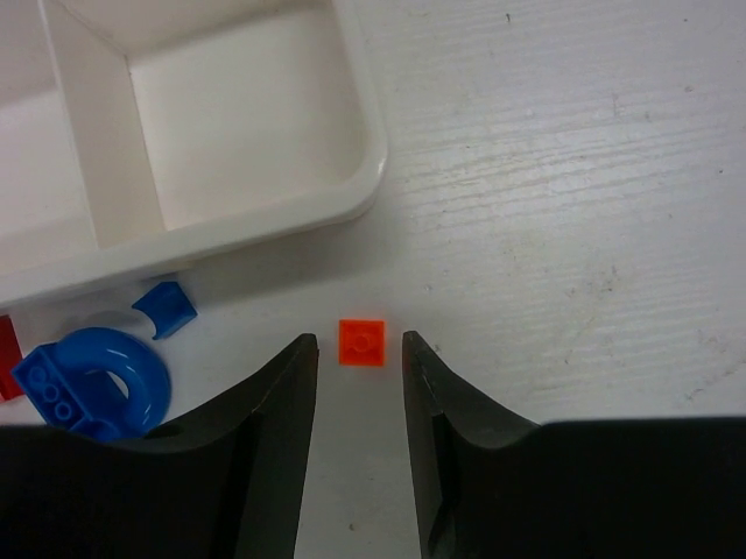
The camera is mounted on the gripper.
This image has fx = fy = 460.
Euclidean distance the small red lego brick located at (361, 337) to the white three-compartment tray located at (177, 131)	10 cm
